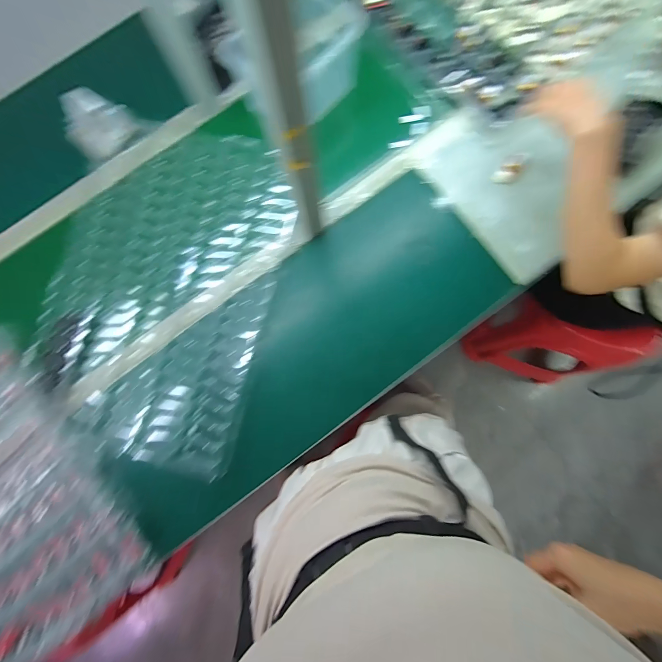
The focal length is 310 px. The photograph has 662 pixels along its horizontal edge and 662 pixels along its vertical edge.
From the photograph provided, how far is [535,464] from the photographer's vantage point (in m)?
1.200

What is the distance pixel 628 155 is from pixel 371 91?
0.485 meters

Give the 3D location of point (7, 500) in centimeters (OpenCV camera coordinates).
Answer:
(-53.2, 27.9, 51.8)

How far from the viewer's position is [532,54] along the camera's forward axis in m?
0.589

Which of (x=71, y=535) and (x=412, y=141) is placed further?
(x=412, y=141)

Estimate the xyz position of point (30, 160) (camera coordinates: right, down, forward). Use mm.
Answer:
(-769, -437, 805)

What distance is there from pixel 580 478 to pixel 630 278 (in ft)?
3.847

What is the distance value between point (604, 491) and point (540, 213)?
47.10 inches

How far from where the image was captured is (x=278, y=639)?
0.701ft

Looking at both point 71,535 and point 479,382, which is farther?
point 479,382

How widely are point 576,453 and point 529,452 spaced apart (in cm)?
22.6

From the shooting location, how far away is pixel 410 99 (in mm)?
618

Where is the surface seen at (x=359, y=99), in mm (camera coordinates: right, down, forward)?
(56, -464, 629)

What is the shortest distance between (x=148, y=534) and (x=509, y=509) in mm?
1227

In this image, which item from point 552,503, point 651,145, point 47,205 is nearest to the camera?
point 651,145

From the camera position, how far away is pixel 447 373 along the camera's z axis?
128.1cm

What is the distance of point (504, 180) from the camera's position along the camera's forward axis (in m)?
0.574

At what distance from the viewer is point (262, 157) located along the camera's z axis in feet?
1.929

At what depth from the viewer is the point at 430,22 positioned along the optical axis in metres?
0.619

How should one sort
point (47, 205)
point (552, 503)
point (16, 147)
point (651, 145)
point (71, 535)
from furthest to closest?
point (552, 503)
point (16, 147)
point (47, 205)
point (651, 145)
point (71, 535)

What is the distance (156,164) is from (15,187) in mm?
490

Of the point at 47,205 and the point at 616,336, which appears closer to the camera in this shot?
the point at 47,205

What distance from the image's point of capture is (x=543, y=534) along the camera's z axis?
115.6 centimetres
